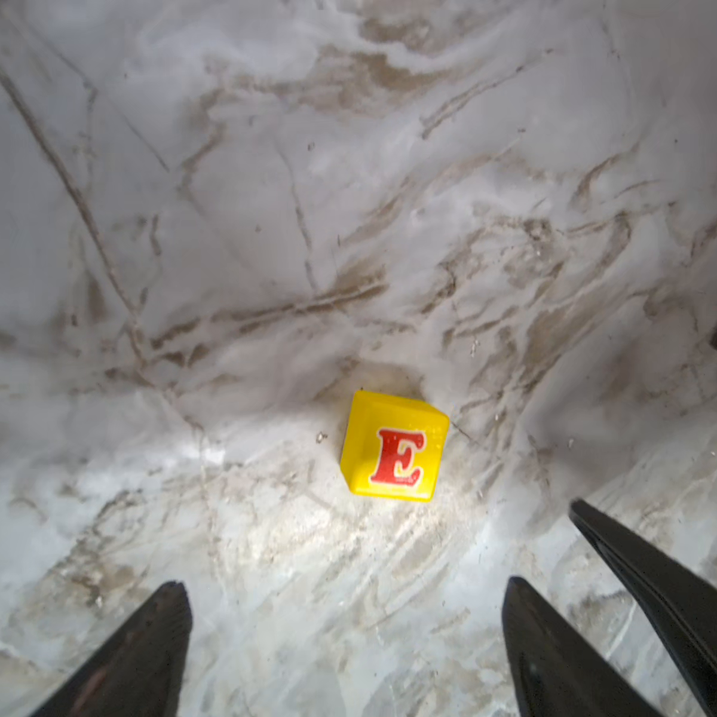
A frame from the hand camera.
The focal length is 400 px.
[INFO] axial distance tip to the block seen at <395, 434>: 4.2cm
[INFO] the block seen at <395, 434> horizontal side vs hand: Right
